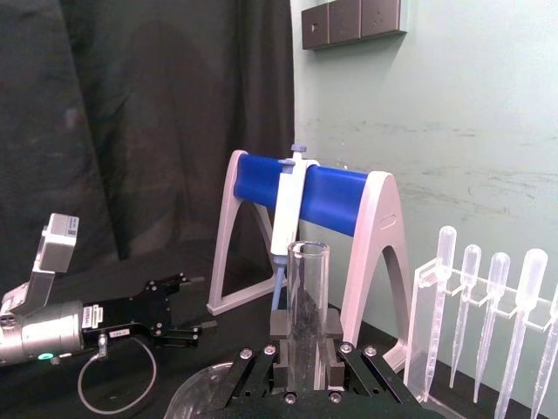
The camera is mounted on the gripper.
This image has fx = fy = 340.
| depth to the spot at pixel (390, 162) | 31 in |
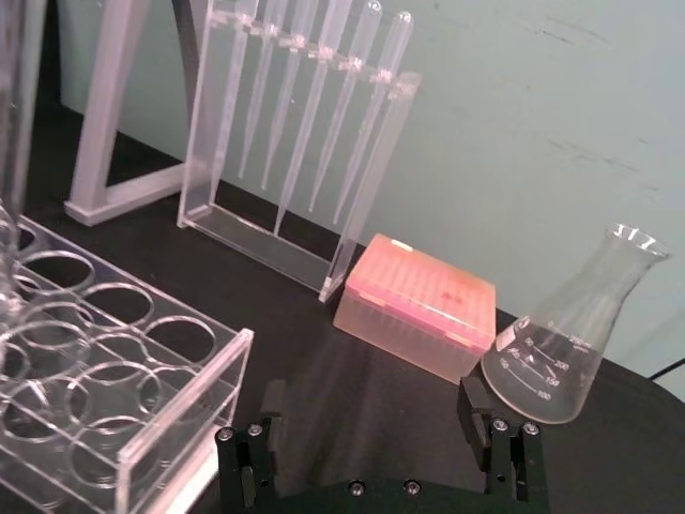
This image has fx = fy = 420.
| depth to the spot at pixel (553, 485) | 11 in |
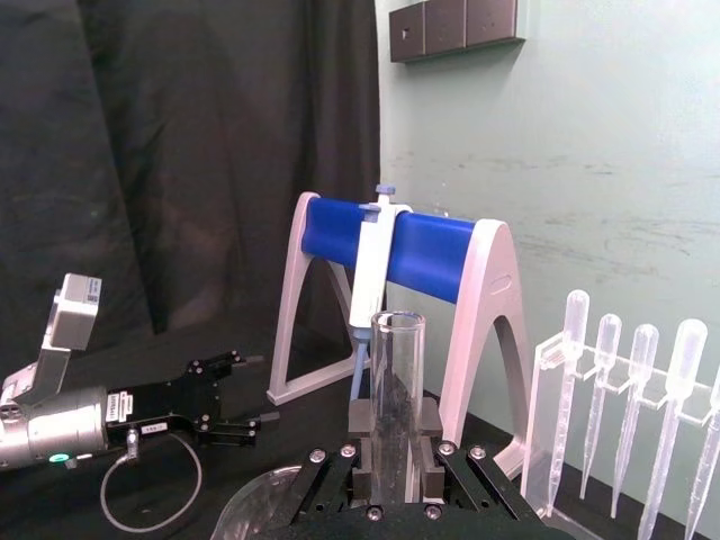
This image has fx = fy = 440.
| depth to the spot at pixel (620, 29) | 23 in |
